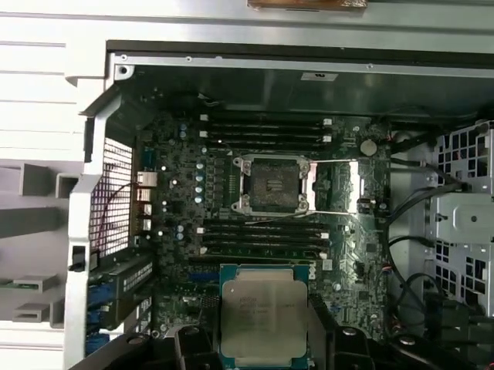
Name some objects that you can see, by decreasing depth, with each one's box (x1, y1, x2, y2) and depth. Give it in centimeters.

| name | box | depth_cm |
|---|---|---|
| computer motherboard | [134, 111, 390, 340] | 37.2 |
| metal drive cage | [431, 121, 494, 316] | 33.3 |

